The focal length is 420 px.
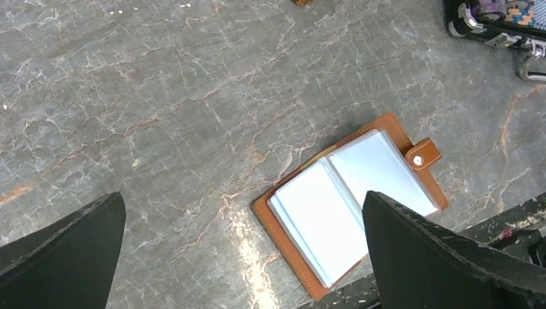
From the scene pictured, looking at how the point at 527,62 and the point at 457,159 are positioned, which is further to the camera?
the point at 527,62

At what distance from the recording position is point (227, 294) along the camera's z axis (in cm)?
34.5

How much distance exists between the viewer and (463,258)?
0.295 feet

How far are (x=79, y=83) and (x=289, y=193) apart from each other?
198 millimetres

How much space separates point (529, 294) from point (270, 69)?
13.54 inches

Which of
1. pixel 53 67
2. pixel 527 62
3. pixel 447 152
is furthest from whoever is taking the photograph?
pixel 527 62

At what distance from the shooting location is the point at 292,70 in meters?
0.40

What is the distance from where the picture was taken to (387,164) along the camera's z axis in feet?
1.21

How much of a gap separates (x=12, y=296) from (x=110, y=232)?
2.13 inches

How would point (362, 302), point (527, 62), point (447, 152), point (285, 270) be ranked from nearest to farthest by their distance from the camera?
point (285, 270) → point (362, 302) → point (447, 152) → point (527, 62)

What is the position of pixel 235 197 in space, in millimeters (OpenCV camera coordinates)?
(-33, 38, 361)

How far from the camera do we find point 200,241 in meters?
0.34

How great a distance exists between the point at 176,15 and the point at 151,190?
0.515 feet

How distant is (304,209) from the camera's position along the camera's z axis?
0.37m

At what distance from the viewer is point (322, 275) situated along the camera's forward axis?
36.6 cm

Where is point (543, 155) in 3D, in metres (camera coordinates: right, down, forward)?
(0.316, 0.001, 0.503)

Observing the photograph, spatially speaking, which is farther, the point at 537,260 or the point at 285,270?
the point at 537,260

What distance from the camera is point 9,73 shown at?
31.0 centimetres

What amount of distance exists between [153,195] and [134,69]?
0.354ft

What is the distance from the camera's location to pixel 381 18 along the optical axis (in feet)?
1.47

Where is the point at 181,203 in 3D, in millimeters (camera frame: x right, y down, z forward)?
(-77, 41, 343)

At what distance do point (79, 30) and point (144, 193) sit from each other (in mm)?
146

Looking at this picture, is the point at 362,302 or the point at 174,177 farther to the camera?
the point at 362,302
